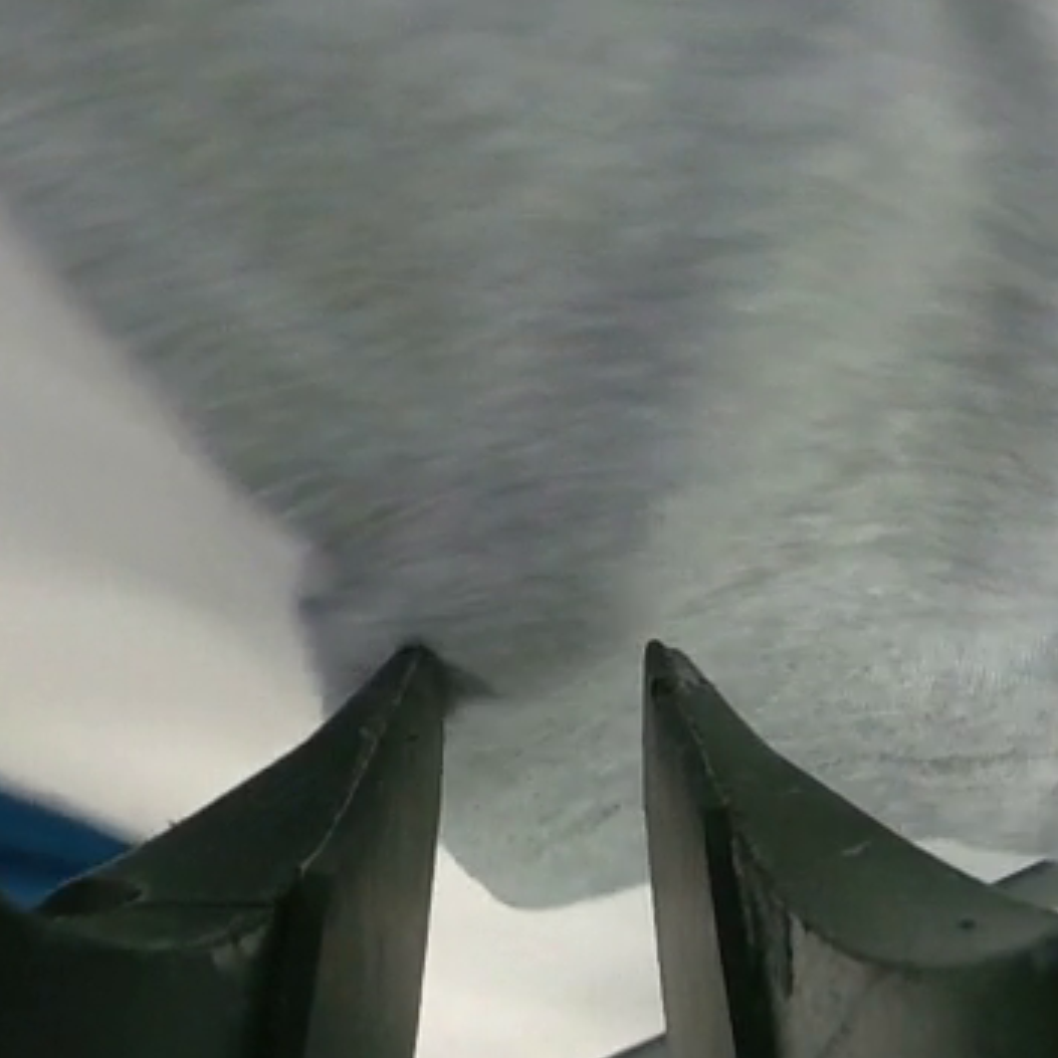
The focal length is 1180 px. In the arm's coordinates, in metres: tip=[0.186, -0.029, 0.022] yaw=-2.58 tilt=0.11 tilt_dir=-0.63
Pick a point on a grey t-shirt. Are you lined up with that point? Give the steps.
Grey t-shirt: pixel (697, 197)
Going straight down, the gripper lands at: (543, 596)
Gap right in the image ≈ 0.016 m
Gap up in the image ≈ 0.057 m
Image right, in the arm's axes = (cos(yaw), sin(yaw)) = (cos(-2.58), sin(-2.58)) = (-0.846, -0.533)
Image up, in the arm's axes = (-sin(yaw), cos(yaw)) = (0.533, -0.846)
Move = gap right × image right + gap up × image up = 0.016 × (-0.846, -0.533) + 0.057 × (0.533, -0.846) = (0.017, -0.057) m
New position = tip + move = (0.186, -0.029) + (0.017, -0.057) = (0.203, -0.086) m
Length of the move = √(0.017² + (-0.057)²) = 0.059 m
Lined up (within 0.02 m)? 0.059 ≥ 0.02, so no
